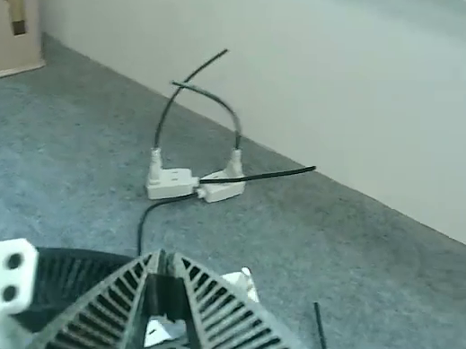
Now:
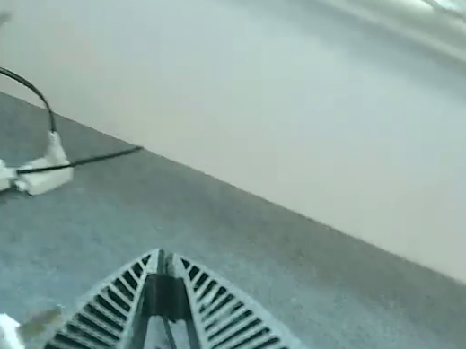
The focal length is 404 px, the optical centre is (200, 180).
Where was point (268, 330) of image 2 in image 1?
on the gripper
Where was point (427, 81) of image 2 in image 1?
out of view
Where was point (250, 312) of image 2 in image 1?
on the gripper
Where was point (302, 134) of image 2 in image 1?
out of view
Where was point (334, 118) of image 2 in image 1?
out of view
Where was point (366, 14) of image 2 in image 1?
out of view
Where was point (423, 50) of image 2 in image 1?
out of view
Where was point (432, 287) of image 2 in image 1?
out of view
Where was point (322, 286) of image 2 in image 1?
out of view
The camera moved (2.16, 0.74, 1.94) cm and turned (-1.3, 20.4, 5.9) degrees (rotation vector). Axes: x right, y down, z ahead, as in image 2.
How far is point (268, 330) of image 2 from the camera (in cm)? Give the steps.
Match in image 1: it moves with the camera, so can't triangulate
Depth ≈ 8.9 cm
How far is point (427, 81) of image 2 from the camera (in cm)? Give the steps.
Match in image 1: out of view, so can't triangulate
Depth ≈ 39.4 cm
